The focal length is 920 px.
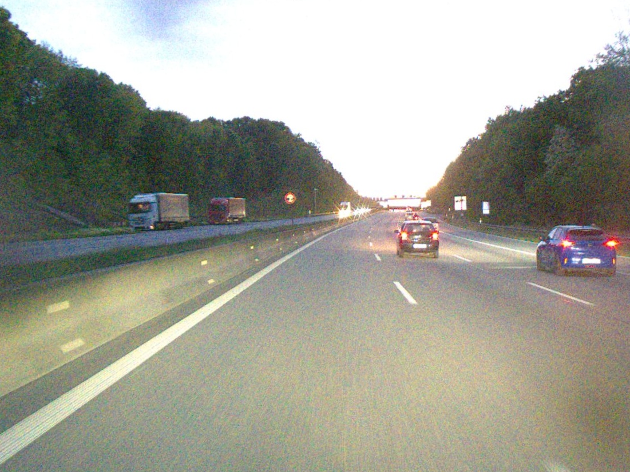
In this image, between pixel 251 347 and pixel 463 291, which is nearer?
pixel 251 347

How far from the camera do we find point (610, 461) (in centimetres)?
597

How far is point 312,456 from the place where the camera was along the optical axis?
6.08 metres

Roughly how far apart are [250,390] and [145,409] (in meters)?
1.16

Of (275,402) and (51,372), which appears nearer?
(275,402)

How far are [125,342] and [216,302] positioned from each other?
561 centimetres

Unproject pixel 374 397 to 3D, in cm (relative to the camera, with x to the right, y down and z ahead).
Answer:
(52, 135, 813)

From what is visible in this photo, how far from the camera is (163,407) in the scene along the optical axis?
25.1ft

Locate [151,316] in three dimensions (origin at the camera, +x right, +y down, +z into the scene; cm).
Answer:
(-244, 116, 1403)

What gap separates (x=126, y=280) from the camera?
43.5 feet

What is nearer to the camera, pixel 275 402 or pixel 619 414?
pixel 619 414

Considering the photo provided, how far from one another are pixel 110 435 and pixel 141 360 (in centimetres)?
356

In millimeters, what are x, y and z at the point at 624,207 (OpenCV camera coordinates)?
(24318, -2158, 71473)

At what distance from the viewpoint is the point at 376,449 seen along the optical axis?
6.29 meters

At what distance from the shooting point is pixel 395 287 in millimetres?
21189

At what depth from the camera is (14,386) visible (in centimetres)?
821

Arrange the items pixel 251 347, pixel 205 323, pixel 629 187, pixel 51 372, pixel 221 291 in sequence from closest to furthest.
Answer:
pixel 51 372 → pixel 251 347 → pixel 205 323 → pixel 221 291 → pixel 629 187

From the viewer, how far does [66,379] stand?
891 centimetres

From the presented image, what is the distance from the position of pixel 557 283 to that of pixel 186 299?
10.6 m

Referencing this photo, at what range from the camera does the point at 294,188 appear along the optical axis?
6722cm

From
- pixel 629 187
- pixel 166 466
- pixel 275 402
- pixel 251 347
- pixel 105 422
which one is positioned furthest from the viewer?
pixel 629 187

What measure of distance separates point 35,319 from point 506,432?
16.0 ft

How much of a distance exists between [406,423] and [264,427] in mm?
1097
